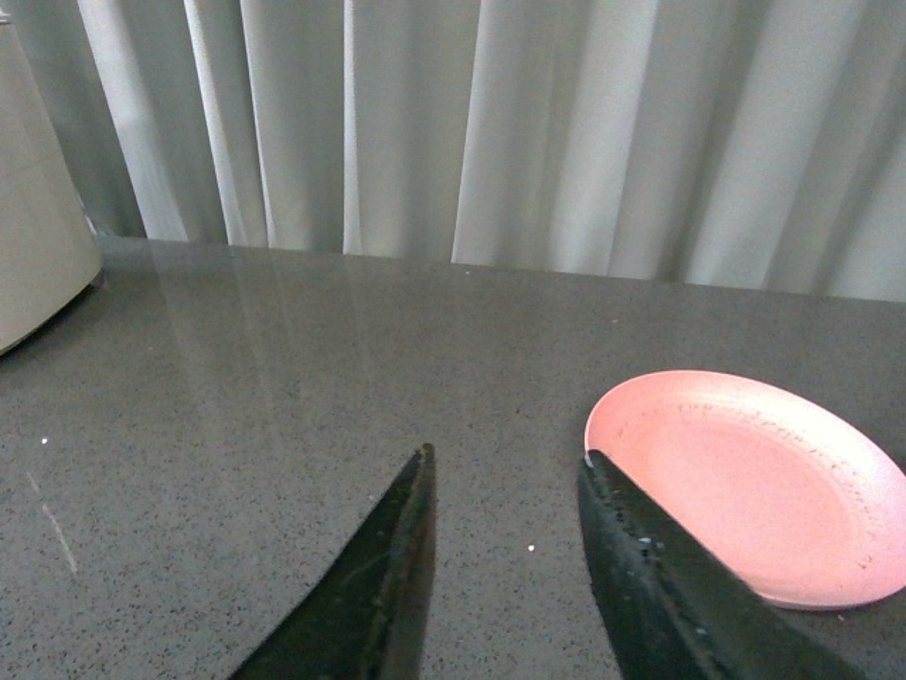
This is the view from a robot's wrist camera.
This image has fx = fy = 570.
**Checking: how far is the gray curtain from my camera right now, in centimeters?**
62.2

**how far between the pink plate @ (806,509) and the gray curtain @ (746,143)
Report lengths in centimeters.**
41.5

